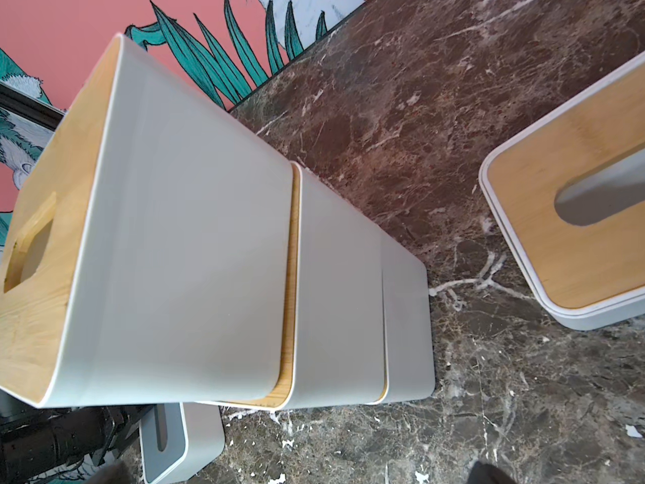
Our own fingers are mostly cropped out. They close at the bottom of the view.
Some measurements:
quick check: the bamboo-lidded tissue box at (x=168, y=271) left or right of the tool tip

left

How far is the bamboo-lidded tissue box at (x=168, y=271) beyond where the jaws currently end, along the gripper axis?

0.05 m

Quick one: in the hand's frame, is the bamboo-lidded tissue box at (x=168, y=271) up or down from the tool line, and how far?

0.04 m up

